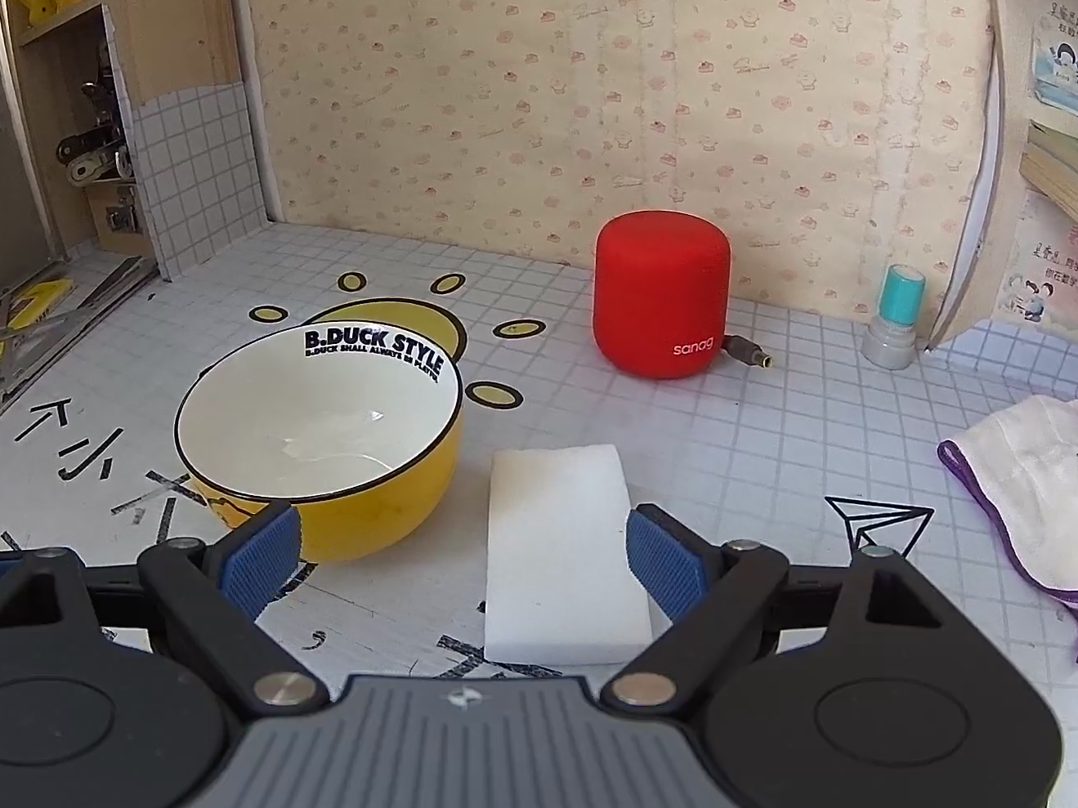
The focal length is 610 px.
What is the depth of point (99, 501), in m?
0.28
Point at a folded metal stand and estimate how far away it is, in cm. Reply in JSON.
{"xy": [16, 341], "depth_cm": 41.0}
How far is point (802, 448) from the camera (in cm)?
28.3
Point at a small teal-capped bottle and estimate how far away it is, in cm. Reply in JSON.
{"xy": [895, 319], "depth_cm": 31.9}
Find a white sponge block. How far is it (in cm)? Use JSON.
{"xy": [565, 553], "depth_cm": 22.3}
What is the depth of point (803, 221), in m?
0.36
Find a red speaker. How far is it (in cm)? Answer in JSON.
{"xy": [662, 303], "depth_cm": 30.8}
